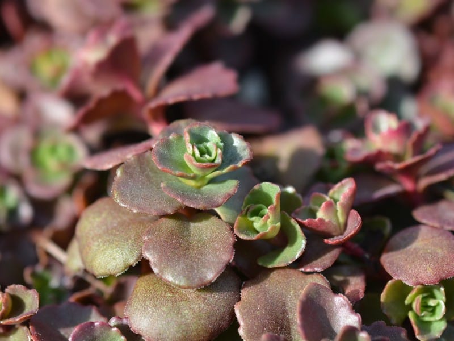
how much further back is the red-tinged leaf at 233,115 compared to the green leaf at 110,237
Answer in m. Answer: 0.051 meters.
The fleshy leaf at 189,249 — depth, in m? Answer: 0.159 meters.
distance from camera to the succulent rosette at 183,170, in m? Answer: 0.163 meters.
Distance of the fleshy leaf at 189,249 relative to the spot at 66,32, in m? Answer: 0.103 meters.
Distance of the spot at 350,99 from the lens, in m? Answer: 0.236 meters.
